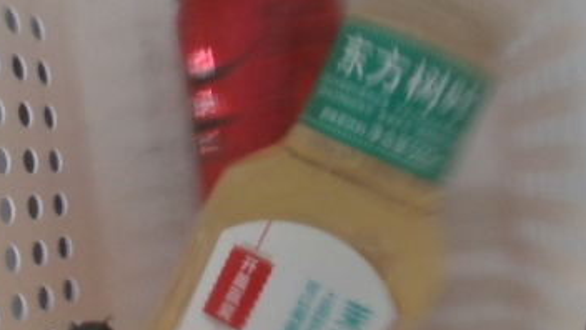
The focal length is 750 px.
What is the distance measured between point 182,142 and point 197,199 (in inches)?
0.87

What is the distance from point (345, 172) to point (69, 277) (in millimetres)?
123

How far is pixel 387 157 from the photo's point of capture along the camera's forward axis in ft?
0.64

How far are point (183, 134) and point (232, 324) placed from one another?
0.11 m

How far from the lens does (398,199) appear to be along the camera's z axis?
19.2cm

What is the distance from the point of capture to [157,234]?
0.28 meters

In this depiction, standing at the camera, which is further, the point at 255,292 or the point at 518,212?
the point at 518,212

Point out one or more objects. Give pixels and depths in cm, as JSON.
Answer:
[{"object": "yellow-drink bottle", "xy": [310, 295], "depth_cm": 18.7}, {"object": "slim red can", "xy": [242, 64], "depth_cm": 23.8}]

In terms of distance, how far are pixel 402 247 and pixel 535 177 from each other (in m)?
0.10

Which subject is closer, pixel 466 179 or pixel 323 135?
pixel 323 135

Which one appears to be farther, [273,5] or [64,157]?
[64,157]

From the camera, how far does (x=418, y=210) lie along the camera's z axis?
0.19 meters

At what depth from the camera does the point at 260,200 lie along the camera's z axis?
0.634 feet

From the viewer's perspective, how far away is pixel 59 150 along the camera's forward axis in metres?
0.27

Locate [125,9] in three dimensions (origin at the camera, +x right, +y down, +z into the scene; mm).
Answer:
(-63, -58, 288)

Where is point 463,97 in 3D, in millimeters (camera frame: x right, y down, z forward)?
(45, -18, 196)

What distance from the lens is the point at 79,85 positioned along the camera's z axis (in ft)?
0.94

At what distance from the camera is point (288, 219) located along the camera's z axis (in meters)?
0.19
